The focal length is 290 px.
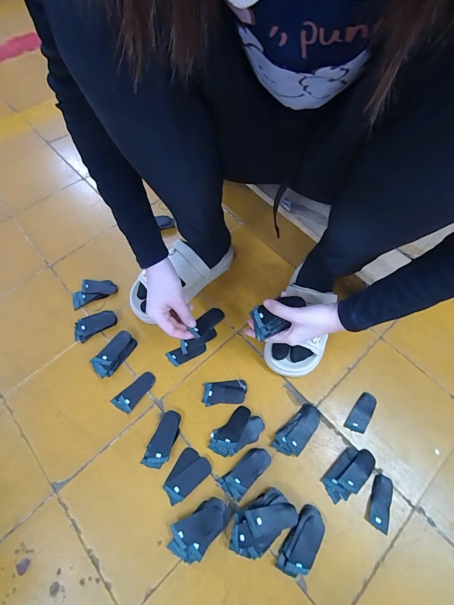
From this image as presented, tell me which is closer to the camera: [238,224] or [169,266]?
[169,266]

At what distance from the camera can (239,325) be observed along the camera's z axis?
22.96 inches

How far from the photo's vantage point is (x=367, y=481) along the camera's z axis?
461mm

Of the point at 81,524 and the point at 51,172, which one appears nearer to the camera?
the point at 81,524

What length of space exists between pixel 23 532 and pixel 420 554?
23.14 inches

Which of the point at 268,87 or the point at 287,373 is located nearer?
the point at 268,87

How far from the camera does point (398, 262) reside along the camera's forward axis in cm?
52.7

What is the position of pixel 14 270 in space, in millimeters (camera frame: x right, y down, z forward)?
(-468, -70, 637)

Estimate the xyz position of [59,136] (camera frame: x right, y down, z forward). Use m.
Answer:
(-0.475, -0.470, 0.821)

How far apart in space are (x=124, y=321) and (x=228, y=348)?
21.7 cm

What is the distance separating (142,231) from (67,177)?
51.1cm

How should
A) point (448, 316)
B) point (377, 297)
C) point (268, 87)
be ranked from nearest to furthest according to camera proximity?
point (268, 87), point (377, 297), point (448, 316)

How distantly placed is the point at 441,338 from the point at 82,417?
2.258ft

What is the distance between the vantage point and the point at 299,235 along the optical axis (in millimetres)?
675

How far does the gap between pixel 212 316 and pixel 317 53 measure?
0.358 metres

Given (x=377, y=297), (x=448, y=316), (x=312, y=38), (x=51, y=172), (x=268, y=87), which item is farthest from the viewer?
(x=51, y=172)

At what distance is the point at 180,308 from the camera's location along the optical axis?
0.452 meters

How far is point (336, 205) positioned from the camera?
0.368m

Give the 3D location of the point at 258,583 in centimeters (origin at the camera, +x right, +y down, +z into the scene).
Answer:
(4.4, 39.3, 40.4)

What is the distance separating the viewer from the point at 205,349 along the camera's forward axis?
22.06 inches

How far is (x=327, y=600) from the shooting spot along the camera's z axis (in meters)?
0.398

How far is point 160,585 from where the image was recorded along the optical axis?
40.8cm

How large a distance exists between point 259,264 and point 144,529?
0.517 m
